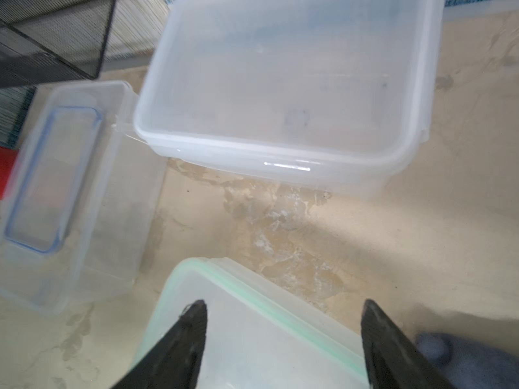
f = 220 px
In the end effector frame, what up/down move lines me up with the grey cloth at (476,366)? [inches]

down 3.4

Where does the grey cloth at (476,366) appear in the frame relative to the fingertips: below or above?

below

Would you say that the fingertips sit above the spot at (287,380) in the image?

yes

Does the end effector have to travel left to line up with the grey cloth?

no

